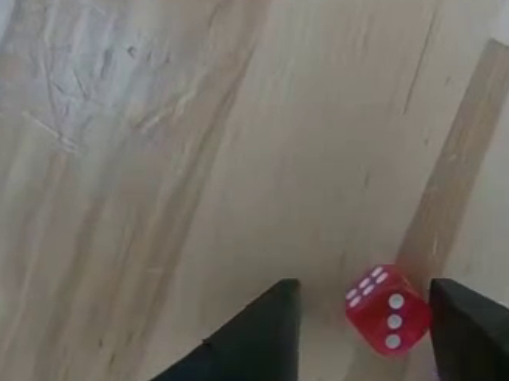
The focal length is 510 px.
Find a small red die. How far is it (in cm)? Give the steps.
Pixel: (383, 308)
Opposite edges: (359, 280), (416, 342)
Apparent size = √((416 - 359)² + (342 - 280)²) = 84 px
Real size ≈ 1.8 cm
Depth = focal length × real size / apparent size = 510 × 1.8 / 84 = 10.9 cm
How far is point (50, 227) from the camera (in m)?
0.103
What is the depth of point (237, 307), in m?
0.109
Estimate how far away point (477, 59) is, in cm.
10.4
